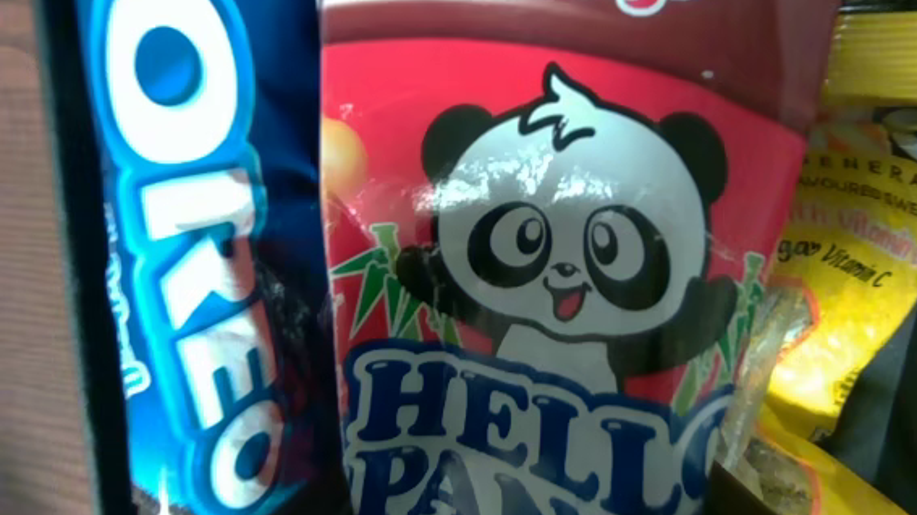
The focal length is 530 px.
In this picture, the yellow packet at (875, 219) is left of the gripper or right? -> right
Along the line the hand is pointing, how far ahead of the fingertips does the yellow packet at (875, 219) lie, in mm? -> approx. 49 millimeters
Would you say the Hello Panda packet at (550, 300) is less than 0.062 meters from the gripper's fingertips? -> yes
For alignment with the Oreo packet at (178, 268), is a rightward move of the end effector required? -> no
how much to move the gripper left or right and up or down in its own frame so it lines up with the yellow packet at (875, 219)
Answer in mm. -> 89 millimeters to the right / 28 millimeters up
